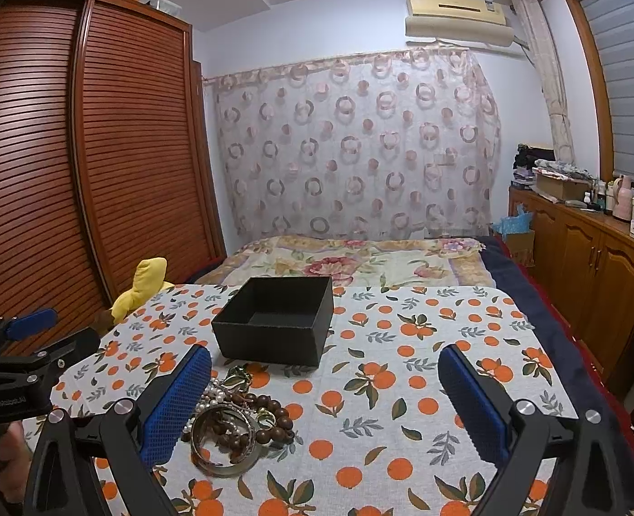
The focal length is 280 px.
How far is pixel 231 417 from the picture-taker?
0.724 feet

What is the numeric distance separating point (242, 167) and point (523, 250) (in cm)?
228.1

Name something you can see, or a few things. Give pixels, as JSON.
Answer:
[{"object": "box", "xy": [277, 322]}, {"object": "wooden wardrobe", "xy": [77, 182]}]

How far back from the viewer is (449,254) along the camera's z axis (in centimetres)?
126.0

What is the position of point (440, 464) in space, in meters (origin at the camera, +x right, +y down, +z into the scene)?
(0.100, 0.168, 0.165)

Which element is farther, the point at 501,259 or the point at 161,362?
the point at 501,259

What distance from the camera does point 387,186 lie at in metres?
2.091

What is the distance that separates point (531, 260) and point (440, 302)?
1694 millimetres

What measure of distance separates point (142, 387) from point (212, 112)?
246.0cm

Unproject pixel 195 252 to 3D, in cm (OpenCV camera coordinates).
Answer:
(-62.2, -3.5, 133.7)

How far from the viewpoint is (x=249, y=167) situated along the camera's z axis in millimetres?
2255

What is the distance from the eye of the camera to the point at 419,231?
2156 millimetres

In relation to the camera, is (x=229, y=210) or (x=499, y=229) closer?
(x=499, y=229)

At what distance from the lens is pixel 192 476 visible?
0.172 m

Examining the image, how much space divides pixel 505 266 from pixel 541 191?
88.0 centimetres

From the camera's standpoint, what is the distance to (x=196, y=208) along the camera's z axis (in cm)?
135.1

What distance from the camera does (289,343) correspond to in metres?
0.299

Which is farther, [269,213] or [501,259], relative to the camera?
[269,213]
